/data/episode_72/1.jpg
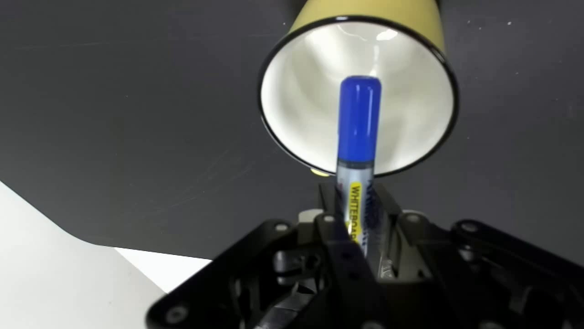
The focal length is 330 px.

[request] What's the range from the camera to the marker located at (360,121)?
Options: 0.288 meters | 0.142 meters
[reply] 0.142 meters
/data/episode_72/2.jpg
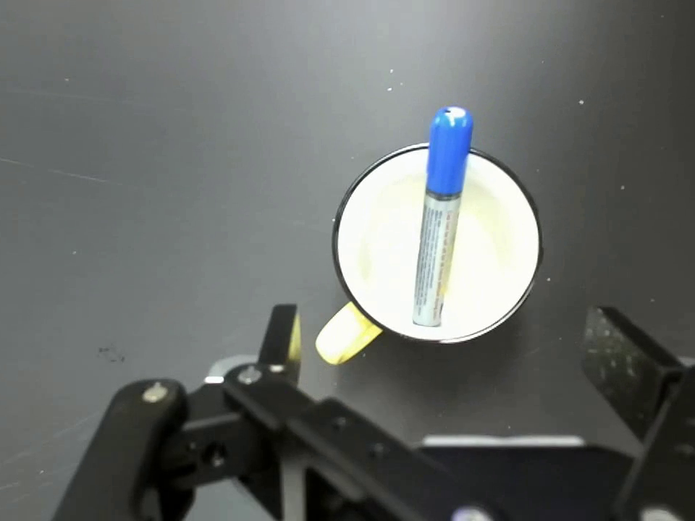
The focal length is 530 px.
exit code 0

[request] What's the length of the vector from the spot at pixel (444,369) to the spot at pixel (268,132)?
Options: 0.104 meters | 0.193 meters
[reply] 0.193 meters
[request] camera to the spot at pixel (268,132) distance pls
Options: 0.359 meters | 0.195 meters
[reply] 0.359 meters
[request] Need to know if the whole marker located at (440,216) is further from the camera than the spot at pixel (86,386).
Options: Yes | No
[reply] No
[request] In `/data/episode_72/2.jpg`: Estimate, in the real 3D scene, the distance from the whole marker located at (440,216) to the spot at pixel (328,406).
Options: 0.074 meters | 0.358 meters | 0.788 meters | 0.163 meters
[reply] 0.163 meters
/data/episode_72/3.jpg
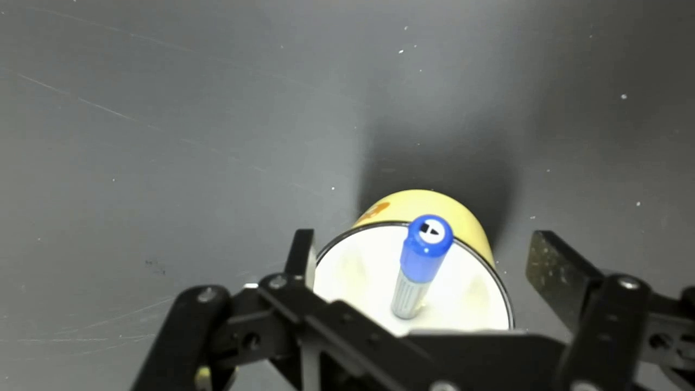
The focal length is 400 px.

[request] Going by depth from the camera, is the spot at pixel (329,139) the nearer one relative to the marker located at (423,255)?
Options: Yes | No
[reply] No
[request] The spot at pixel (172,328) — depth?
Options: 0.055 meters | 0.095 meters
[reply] 0.095 meters
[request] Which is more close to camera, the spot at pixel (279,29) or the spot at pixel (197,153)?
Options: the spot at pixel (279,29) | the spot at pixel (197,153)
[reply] the spot at pixel (279,29)
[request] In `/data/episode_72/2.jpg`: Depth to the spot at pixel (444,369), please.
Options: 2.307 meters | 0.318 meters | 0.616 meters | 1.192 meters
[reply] 0.318 meters
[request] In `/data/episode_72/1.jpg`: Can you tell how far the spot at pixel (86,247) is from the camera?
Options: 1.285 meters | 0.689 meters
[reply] 0.689 meters
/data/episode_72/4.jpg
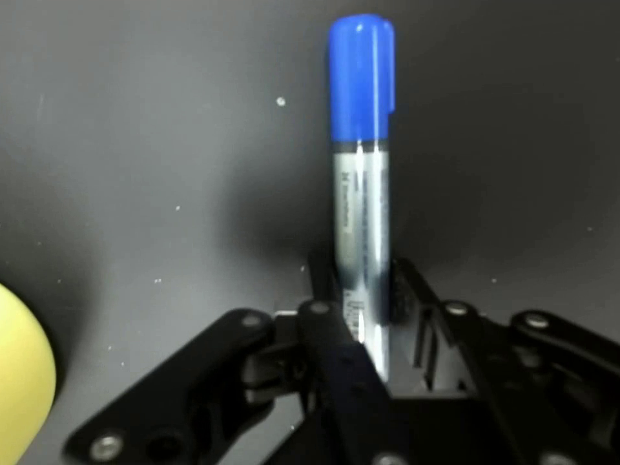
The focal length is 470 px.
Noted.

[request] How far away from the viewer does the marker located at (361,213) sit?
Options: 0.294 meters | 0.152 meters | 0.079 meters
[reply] 0.152 meters
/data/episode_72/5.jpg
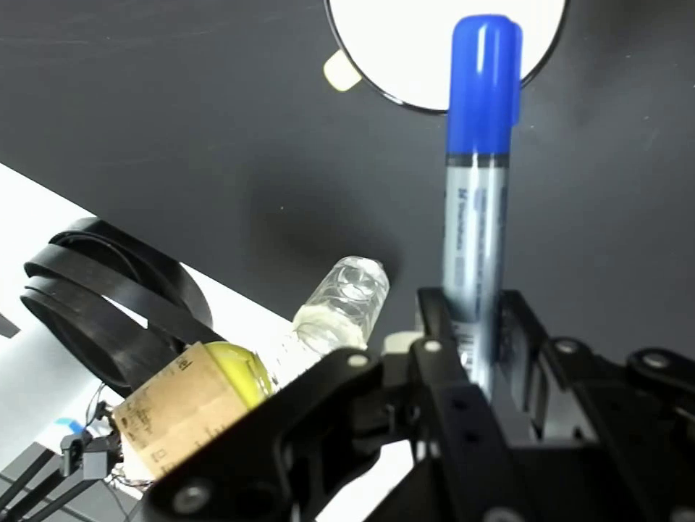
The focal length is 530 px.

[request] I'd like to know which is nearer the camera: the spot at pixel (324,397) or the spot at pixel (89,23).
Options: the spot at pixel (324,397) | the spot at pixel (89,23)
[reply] the spot at pixel (324,397)
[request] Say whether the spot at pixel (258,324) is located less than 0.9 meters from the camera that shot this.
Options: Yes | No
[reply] Yes
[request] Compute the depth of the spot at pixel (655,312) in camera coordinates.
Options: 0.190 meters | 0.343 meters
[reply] 0.343 meters
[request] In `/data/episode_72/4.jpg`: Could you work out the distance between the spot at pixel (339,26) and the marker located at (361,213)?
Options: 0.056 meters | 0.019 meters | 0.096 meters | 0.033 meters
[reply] 0.056 meters
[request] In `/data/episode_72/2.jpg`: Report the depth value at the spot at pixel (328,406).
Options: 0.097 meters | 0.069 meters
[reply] 0.097 meters
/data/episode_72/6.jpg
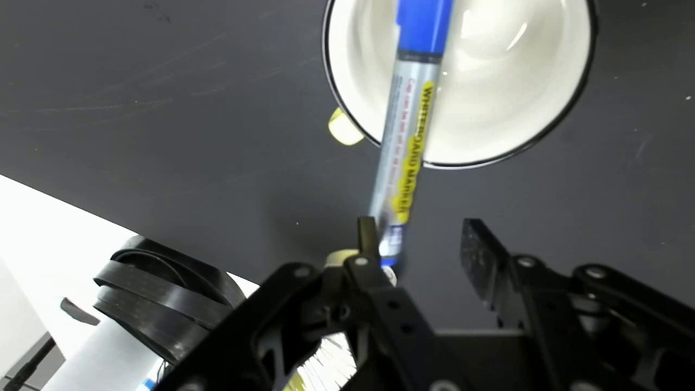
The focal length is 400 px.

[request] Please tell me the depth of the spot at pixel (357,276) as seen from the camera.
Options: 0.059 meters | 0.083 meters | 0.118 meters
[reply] 0.118 meters
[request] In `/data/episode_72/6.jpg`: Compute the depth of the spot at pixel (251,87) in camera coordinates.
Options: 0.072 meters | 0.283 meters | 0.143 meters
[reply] 0.283 meters
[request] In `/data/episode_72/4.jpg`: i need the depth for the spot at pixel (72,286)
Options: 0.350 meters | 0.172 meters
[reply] 0.172 meters
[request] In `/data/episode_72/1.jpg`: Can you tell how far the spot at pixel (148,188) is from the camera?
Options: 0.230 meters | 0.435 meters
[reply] 0.435 meters
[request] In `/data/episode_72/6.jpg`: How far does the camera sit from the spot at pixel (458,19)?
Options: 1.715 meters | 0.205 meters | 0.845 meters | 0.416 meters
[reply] 0.205 meters
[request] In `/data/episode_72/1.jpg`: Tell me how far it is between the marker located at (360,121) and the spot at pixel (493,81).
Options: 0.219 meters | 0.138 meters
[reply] 0.138 meters
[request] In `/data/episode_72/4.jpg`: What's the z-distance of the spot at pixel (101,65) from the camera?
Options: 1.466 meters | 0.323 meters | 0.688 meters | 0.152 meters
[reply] 0.152 meters
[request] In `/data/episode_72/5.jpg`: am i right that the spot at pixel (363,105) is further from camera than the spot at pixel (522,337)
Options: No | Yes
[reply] Yes
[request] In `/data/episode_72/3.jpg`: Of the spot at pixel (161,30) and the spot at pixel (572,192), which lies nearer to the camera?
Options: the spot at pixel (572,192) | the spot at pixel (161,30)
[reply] the spot at pixel (572,192)
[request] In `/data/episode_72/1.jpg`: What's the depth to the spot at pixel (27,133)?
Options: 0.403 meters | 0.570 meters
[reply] 0.403 meters
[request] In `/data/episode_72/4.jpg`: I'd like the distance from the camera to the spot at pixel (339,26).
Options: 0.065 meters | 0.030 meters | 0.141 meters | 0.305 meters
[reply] 0.141 meters
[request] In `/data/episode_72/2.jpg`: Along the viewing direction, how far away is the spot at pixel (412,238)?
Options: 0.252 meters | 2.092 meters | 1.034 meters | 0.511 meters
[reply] 0.252 meters
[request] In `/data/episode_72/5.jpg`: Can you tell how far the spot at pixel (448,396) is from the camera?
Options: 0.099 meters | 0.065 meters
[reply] 0.099 meters
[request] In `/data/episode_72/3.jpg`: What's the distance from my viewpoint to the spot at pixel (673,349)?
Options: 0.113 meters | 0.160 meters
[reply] 0.113 meters
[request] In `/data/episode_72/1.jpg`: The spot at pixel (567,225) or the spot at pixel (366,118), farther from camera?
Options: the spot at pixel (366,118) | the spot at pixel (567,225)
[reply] the spot at pixel (567,225)
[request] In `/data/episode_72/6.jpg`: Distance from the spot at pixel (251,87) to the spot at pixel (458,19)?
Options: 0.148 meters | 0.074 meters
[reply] 0.148 meters
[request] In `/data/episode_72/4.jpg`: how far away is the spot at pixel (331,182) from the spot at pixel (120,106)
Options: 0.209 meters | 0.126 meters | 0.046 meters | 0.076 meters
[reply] 0.076 meters
